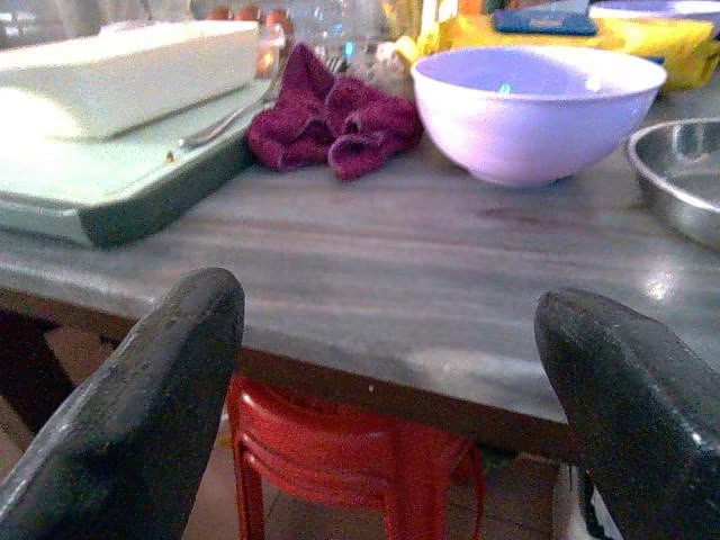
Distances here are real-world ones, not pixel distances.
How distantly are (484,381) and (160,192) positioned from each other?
194 mm

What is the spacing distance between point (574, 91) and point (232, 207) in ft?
0.749

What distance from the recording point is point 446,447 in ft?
1.564

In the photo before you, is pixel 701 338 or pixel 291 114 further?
pixel 291 114

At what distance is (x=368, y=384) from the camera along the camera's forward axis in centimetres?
17.2

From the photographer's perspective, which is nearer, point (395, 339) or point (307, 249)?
point (395, 339)

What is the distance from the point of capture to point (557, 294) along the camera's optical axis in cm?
9.6

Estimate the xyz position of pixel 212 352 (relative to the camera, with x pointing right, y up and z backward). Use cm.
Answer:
(-2.6, -1.4, -7.8)

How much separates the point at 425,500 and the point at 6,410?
0.458m

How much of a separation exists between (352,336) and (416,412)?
37 millimetres

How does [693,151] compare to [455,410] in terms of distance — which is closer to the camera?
[455,410]

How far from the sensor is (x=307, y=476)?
1.635 feet

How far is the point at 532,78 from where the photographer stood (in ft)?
0.995

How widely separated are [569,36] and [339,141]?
0.256m

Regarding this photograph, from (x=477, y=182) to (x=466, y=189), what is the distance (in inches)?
0.47

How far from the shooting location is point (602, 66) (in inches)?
11.13

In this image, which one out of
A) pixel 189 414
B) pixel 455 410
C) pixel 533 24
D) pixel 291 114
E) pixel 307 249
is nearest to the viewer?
pixel 189 414

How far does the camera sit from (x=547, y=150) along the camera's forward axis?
0.231 m

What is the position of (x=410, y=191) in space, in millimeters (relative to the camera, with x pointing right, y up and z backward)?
(29, 47, -275)

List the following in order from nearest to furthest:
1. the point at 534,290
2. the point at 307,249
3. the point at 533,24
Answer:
1. the point at 534,290
2. the point at 307,249
3. the point at 533,24

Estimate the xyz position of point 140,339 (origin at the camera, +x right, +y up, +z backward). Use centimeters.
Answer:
(-3.4, -1.0, -6.9)

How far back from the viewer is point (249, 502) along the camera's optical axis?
2.276 ft

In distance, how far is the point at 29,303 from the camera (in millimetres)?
232
